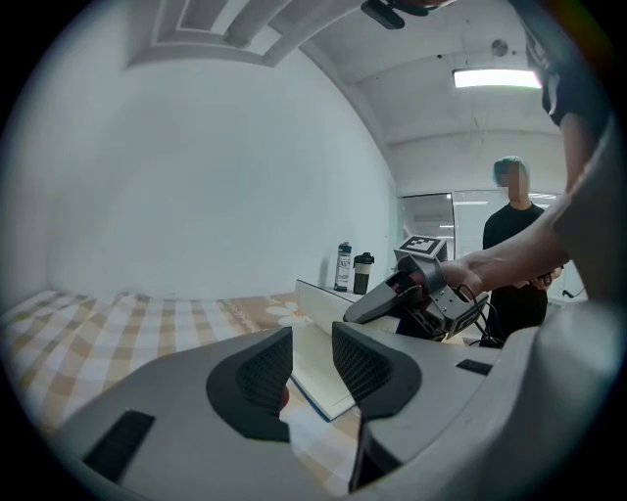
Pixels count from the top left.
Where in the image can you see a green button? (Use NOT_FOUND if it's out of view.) NOT_FOUND
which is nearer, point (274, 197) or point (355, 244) Point (274, 197)
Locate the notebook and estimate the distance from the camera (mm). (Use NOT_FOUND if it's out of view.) (318, 368), 183 millimetres
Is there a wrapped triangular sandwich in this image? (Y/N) N
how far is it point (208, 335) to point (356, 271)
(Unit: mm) ~625 millimetres
